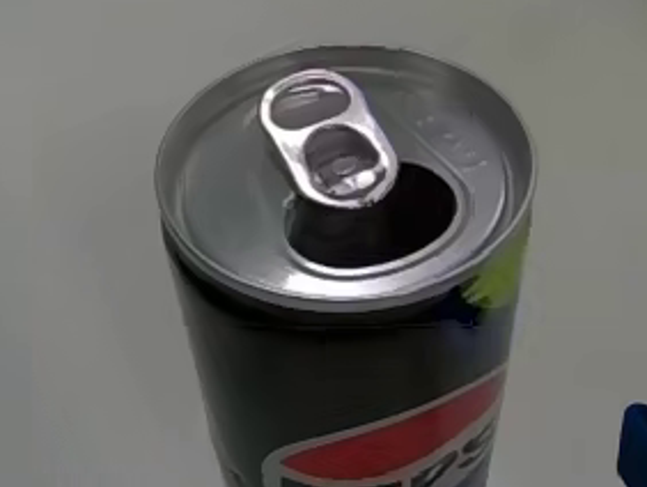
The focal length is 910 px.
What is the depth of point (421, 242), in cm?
11.4
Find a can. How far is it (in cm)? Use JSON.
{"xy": [347, 274], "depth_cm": 11.1}
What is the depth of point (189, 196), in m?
0.12
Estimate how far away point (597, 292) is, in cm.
22.9
